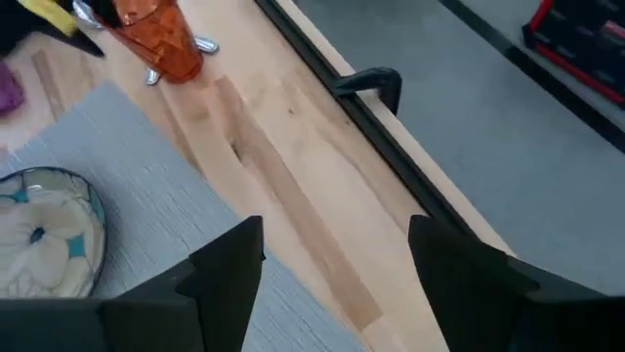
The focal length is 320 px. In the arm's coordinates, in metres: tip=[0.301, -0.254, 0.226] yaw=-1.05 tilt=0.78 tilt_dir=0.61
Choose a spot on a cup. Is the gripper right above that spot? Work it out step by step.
Cup: at (156, 39)
Where the gripper would land: (341, 289)
Gap right in the picture ≈ -0.205 m
Gap up in the picture ≈ 0.269 m
Picture right, in the arm's axes = (cos(yaw), sin(yaw)) = (cos(-1.05), sin(-1.05)) = (0.498, -0.867)
Picture up, in the arm's axes = (-sin(yaw), cos(yaw)) = (0.867, 0.498)
Move = gap right * picture right + gap up * picture up = -0.205 * (0.498, -0.867) + 0.269 * (0.867, 0.498) = (0.131, 0.312) m
Target = tip + move = (0.301, -0.254) + (0.131, 0.312) = (0.432, 0.058) m
Distance to move = sqrt(0.131^2 + 0.312^2) = 0.338 m
Lined up (within 0.02 m)? 0.338 >= 0.02, so no
